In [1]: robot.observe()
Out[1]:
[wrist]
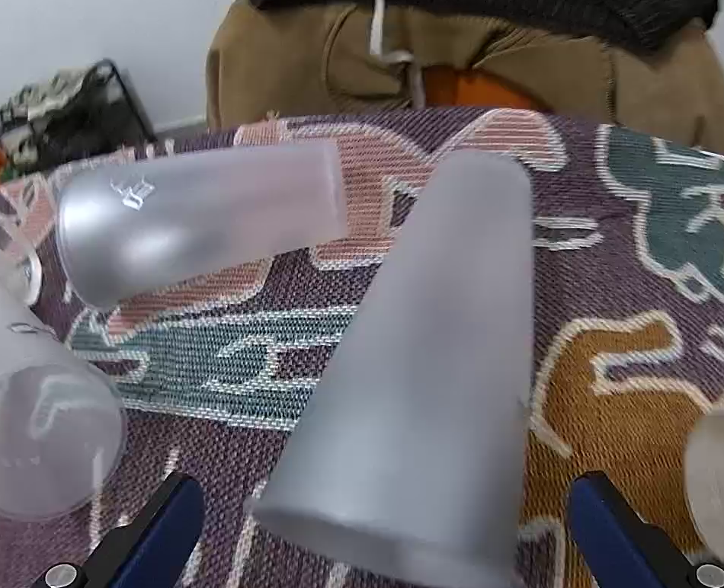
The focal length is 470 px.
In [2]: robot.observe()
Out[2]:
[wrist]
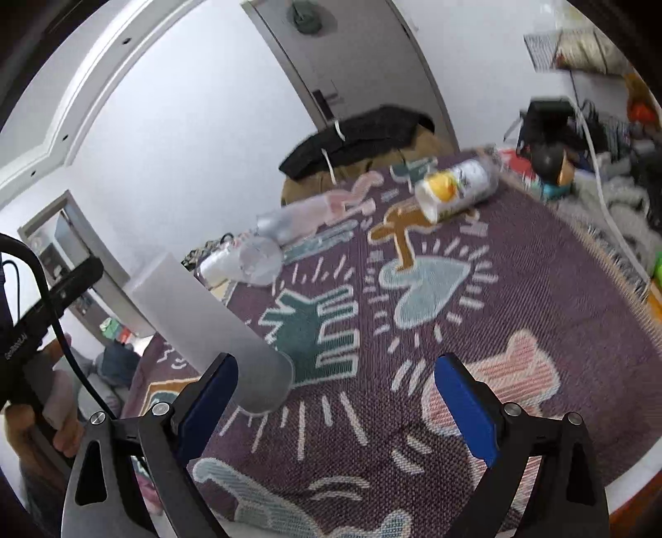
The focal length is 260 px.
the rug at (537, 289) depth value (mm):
191
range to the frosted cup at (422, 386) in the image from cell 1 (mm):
125
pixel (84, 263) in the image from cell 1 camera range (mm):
213
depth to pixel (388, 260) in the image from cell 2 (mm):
341
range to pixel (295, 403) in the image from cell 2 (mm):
237
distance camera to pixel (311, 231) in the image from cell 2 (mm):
529
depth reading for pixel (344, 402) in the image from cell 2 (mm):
216
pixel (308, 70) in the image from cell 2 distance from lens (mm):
1219
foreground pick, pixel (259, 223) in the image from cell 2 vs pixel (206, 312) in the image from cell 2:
pixel (206, 312) in the image from cell 2
